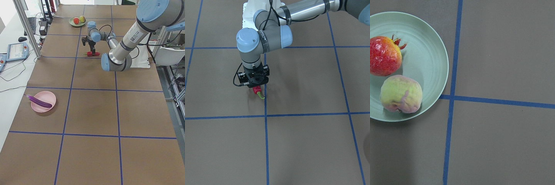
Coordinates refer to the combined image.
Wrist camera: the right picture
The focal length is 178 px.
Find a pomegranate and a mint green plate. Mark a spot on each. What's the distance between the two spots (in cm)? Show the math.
Pomegranate: pixel (379, 55), depth ≈ 31.9 cm
Mint green plate: pixel (431, 57), depth ≈ 38.9 cm
Difference across the image ≈ 8.9 cm
Depth difference = 38.9 - 31.9 = 7.0 cm
Distance = sqrt(difference across the image^2 + depth difference^2) = sqrt(8.9^2 + 7.0^2) = 11.3 cm
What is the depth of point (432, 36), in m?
0.383
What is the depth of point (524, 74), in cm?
41.1
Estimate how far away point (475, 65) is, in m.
0.404
